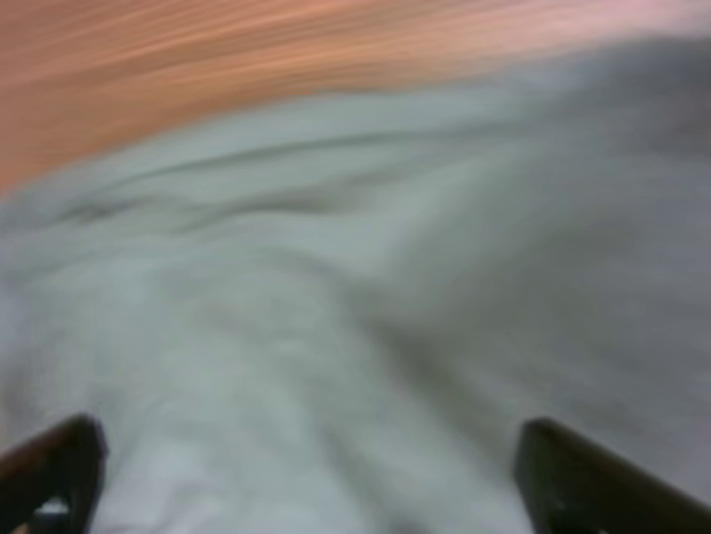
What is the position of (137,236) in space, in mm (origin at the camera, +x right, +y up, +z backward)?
(-135, 19, -285)

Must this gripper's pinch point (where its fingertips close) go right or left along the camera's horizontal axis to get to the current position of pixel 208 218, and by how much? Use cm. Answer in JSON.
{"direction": "left", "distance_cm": 7.3}

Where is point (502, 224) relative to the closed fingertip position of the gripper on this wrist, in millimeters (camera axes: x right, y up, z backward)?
(68, 51, -104)

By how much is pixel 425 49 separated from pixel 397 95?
21mm

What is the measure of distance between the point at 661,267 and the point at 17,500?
196mm

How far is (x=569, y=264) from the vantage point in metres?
0.19

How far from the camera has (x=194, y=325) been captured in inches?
10.86

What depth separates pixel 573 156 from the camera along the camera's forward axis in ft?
0.60

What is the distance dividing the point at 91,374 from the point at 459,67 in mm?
308

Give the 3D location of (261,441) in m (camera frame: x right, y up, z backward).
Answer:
(-0.054, -0.099, -0.269)

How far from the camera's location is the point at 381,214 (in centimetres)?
21.8

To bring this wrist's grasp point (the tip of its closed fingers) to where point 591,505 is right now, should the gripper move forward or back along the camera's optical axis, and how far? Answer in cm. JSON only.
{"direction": "back", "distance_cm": 1.9}

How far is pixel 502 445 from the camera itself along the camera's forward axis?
21.3 cm

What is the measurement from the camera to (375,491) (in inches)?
9.57

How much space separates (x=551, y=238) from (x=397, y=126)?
0.08 m

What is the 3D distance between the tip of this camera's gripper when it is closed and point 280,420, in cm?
17.6

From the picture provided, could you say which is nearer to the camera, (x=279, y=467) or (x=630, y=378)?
(x=630, y=378)

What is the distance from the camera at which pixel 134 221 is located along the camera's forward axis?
0.28 metres

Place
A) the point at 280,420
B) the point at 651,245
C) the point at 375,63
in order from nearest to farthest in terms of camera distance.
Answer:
the point at 651,245, the point at 375,63, the point at 280,420

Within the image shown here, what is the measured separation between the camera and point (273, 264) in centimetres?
24.6

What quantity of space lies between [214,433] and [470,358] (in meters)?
0.16

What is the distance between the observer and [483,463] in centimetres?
21.8

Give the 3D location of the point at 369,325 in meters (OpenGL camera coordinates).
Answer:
(0.006, -0.028, -0.229)

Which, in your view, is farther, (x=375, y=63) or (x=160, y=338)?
(x=160, y=338)

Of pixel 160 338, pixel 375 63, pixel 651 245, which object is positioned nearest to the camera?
pixel 651 245

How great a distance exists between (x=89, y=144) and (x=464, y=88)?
233mm

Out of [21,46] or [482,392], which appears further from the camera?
[21,46]
